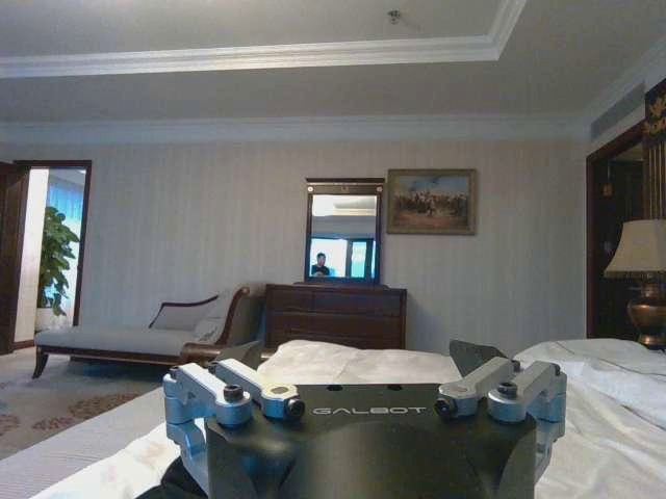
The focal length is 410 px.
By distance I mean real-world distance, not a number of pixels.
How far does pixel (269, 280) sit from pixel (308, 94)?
Best guess: 5.6 ft.
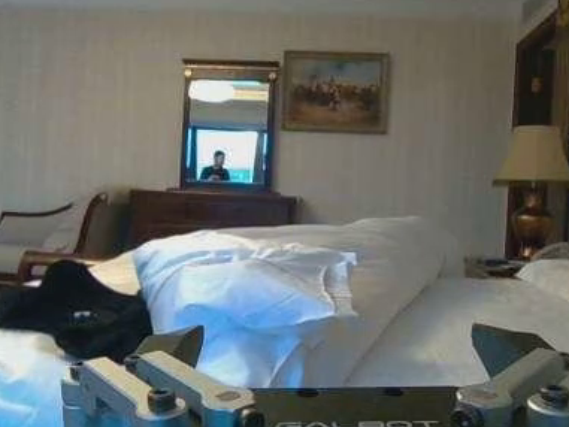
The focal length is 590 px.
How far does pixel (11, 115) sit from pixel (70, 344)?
Best guess: 13.7 ft.
